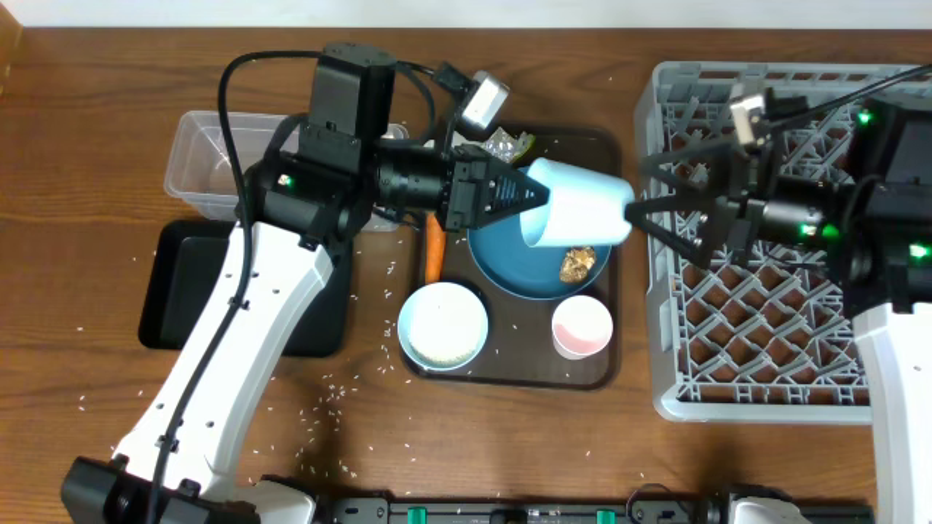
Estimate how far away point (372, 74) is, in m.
0.493
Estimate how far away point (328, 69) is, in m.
0.477
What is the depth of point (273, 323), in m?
0.444
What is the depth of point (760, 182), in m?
0.523
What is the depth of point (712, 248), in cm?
52.2
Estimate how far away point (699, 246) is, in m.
0.530
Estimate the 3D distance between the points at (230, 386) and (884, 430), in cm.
42.8
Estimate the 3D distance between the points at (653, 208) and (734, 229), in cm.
8.6
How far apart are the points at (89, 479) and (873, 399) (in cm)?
50.9
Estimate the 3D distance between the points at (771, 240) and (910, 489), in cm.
21.0
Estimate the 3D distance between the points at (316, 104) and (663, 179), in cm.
32.2
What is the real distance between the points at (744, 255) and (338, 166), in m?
0.328
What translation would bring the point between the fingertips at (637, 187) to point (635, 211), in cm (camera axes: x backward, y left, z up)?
3.6, 1.0, -2.5
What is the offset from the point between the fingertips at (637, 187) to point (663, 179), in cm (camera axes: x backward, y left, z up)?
-3.1, -3.2, 1.0
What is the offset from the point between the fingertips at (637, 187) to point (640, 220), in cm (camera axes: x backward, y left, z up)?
3.4, 0.6, -3.2
